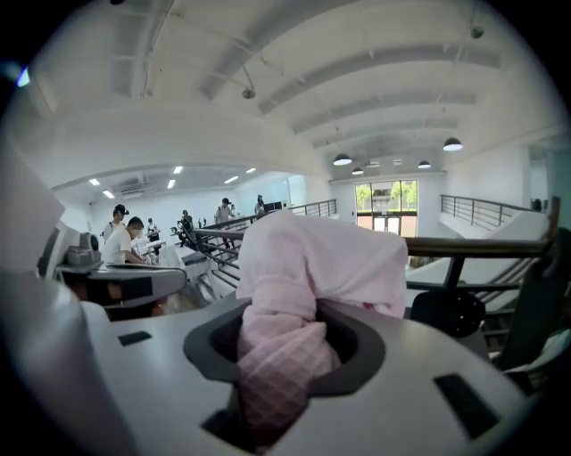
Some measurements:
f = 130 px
measured depth of the spot at column 197, row 297: 1.81 m
estimated depth of the spot at column 340, row 143: 4.47 m
measured depth of the spot at column 257, row 125: 2.78 m
the spot at column 389, row 127 to the spot at column 340, row 143 straight line: 1.86 m
the spot at column 204, row 122 camera distance: 1.85 m
